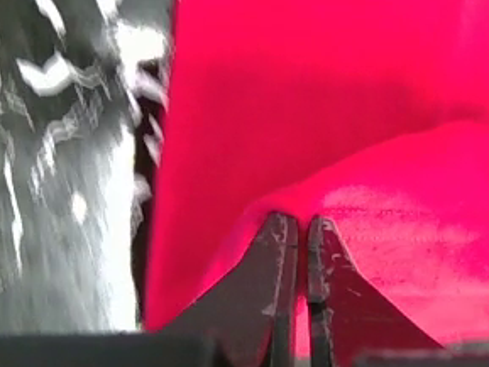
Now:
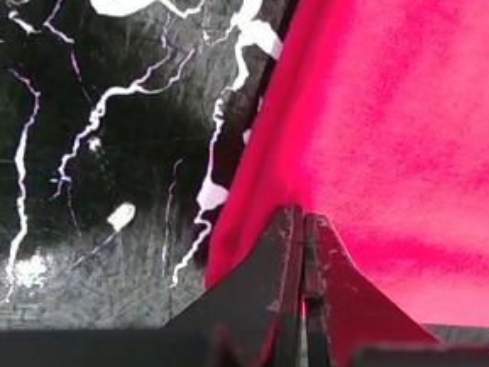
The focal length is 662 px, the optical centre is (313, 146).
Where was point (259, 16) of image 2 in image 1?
[137, 70]
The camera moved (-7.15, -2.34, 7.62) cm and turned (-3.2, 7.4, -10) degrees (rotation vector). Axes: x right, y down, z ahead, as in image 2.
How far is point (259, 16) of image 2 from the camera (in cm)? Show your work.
Match in image 1: (137, 70)
Lens distortion: small
With the camera's turn undone = (137, 70) rotated by (3.2, -7.4, 10) degrees = (60, -11)
Parallax in x = 60 - 259 = -199 px
Pixels from centre = 60 - 313 = -253 px
Depth = (focal length * move right - pixels from centre * move ahead) / parallax = (662 * (-7.15) - (-253) * 7.62) / (-199) = (-4733.3 - (-1927.86)) / (-199) = -2805.44 / (-199) = 14.1 cm
